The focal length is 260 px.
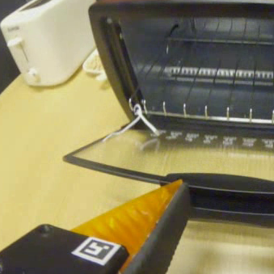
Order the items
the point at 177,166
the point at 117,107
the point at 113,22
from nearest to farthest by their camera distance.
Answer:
the point at 113,22
the point at 177,166
the point at 117,107

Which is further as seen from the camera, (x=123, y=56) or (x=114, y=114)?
(x=114, y=114)

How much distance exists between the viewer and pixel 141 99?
31.3cm

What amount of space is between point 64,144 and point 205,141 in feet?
0.681

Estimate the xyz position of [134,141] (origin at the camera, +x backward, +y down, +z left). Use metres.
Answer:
(-0.344, 0.007, 0.003)

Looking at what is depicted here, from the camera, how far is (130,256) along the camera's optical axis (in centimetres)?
9.4

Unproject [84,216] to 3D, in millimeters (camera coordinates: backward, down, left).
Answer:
(-291, 107, 72)

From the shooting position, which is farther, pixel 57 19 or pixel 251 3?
pixel 57 19

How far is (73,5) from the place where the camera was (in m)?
0.435

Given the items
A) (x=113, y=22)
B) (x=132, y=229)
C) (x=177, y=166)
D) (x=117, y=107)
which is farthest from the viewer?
(x=117, y=107)

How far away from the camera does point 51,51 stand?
43.3 cm

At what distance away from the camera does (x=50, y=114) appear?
1.428 ft

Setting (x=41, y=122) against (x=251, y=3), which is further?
(x=41, y=122)

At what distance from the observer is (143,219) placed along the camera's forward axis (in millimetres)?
121

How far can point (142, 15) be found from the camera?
19.4 centimetres

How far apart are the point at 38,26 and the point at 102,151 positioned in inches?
10.10

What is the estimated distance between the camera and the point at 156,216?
124 mm

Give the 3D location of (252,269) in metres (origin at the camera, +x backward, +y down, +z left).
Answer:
(-0.198, 0.148, -0.084)

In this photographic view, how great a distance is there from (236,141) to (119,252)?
246mm

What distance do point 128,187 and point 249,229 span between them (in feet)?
0.464

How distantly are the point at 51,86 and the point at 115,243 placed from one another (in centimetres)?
45.3

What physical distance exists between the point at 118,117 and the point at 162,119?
3.32 inches

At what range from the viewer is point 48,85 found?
49.2 cm
